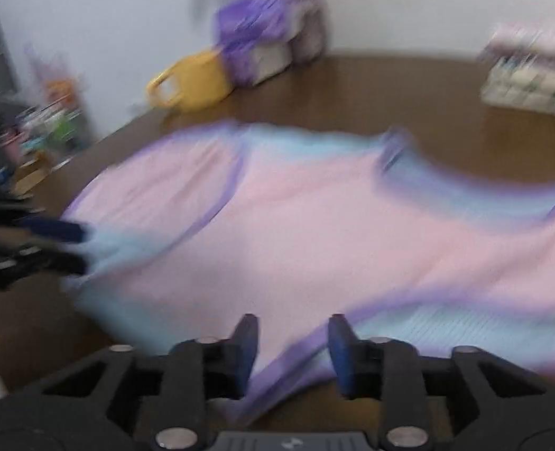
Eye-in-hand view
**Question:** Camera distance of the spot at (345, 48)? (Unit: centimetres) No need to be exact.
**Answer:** Around 75 cm.

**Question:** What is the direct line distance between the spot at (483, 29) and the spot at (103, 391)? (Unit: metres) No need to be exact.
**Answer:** About 0.75 m.

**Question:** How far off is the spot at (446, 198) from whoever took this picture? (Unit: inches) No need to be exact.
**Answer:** The camera is 11 in from the spot at (446, 198).

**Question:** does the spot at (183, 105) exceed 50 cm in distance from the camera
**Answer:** Yes

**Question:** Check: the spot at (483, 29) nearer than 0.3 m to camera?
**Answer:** No

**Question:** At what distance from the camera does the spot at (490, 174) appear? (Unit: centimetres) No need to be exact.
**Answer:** Roughly 31 cm.

